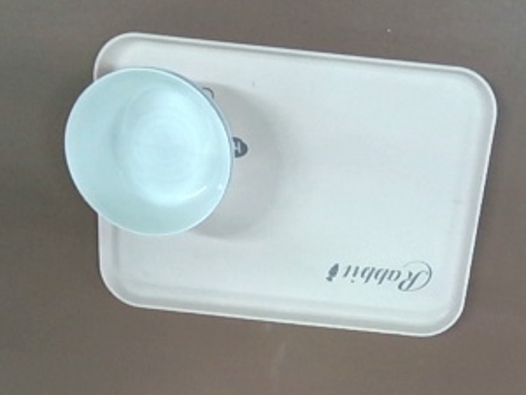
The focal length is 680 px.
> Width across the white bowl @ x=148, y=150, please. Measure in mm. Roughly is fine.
about 119 mm
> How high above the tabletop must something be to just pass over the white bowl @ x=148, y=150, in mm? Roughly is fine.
about 53 mm
